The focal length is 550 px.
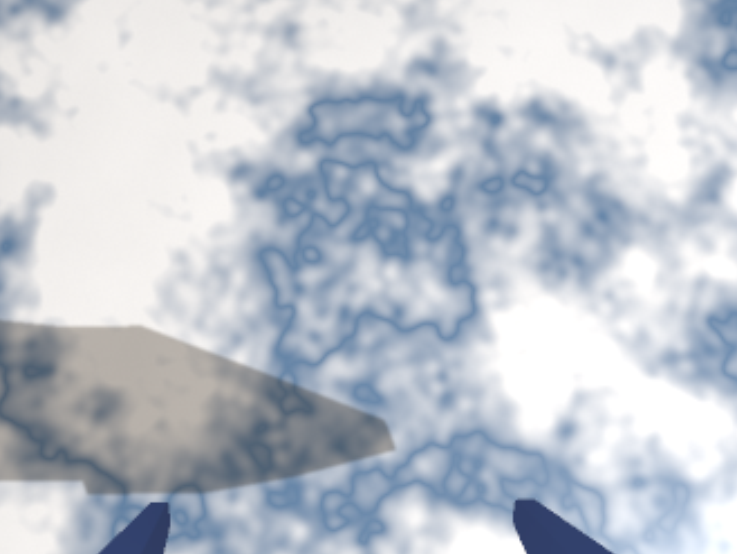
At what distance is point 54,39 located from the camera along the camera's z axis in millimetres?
144

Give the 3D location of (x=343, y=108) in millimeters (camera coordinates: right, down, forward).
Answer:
(-8, -44, 152)

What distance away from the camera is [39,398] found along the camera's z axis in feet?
0.414

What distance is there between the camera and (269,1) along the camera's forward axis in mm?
155

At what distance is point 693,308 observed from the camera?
15.4cm

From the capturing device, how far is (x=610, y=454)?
0.472ft

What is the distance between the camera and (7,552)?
11.8 cm

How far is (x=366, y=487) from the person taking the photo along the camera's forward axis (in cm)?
13.4

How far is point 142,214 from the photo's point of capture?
0.455 feet

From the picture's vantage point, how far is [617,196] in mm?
157
